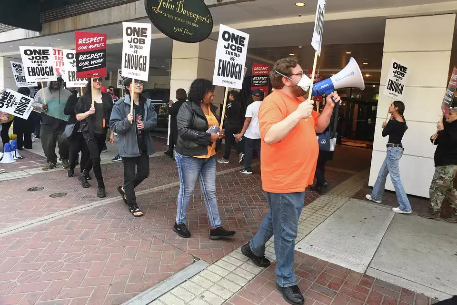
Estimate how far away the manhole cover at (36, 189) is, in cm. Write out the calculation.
Edge pixels: (26, 190), (44, 187)
Real size ≈ 30.9 cm
Size in pixels = √((44 − 26)² + (190 − 187)²) = 18 px
Focal length ≈ 320 px
Distance from the camera = focal length × real size / size in pixels = 320 × 30.9 / 18 = 549.3 cm
